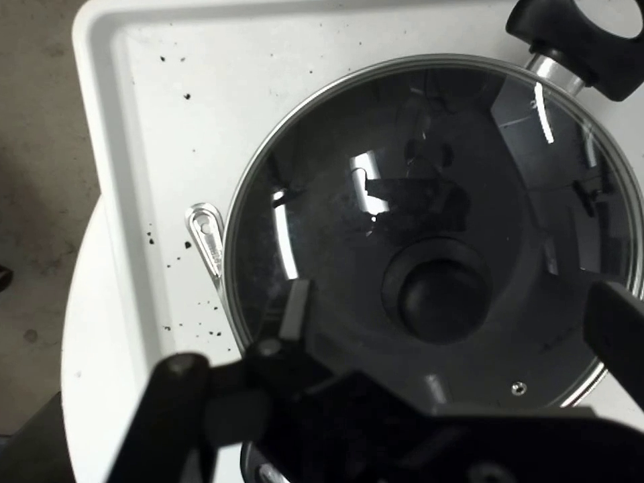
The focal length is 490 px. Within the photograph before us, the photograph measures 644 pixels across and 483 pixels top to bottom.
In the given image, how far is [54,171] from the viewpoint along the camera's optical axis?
124.0 cm

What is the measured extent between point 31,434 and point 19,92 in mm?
762

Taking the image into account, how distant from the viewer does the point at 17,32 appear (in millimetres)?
1159

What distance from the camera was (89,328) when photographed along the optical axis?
46.1 centimetres

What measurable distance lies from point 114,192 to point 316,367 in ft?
1.14

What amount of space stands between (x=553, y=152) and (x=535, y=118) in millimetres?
26

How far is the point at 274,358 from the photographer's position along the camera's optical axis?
11.2cm

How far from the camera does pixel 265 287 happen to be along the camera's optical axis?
0.31m

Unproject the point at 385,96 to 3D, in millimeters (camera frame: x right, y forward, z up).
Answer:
(37, 287, 85)

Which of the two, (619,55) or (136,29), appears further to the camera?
(136,29)

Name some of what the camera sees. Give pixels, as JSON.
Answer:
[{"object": "lid", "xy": [342, 249]}]

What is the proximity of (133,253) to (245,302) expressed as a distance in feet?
0.52

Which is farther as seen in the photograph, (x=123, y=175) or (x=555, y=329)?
(x=123, y=175)

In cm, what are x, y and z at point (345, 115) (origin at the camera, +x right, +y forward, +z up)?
(1.4, 29.3, 7.5)

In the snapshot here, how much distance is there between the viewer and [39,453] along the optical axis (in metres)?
0.95

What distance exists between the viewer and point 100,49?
1.229ft

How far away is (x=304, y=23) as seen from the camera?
1.172 ft

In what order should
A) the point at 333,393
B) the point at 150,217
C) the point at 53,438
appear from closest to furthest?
the point at 333,393, the point at 150,217, the point at 53,438
